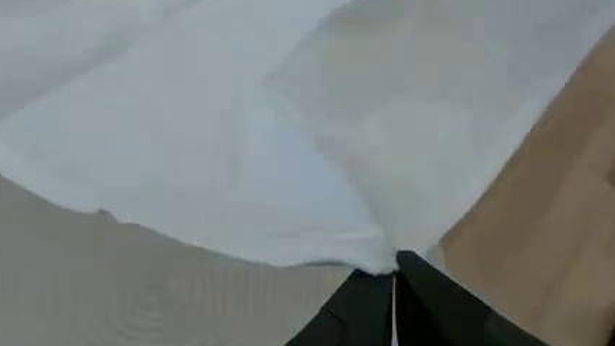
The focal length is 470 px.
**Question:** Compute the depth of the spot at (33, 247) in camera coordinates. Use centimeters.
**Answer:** 24.7 cm

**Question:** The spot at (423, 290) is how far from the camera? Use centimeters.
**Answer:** 8.0 cm

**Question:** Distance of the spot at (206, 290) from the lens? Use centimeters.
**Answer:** 26.6 cm

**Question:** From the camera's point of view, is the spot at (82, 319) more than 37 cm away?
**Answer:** no

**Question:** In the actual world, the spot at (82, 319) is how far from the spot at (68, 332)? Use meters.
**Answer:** 0.008 m

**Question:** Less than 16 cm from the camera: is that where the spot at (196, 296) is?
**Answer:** no

